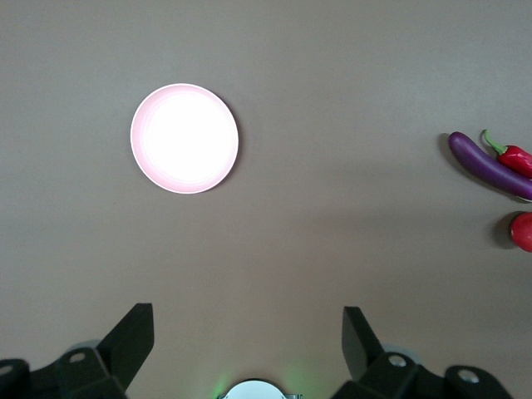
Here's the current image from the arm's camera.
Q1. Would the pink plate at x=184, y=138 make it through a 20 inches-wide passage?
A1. Yes.

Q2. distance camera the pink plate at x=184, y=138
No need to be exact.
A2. Estimated at 60 centimetres.

